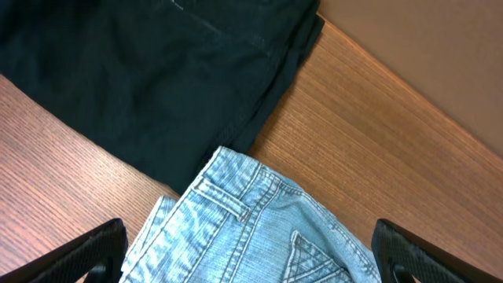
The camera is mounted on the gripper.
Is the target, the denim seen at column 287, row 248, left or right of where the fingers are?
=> right
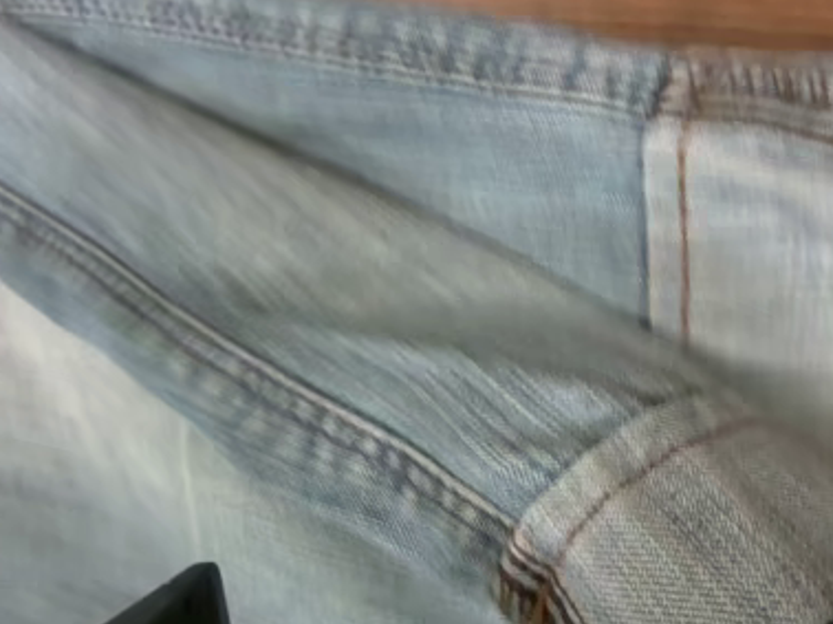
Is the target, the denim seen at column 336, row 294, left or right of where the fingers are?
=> left
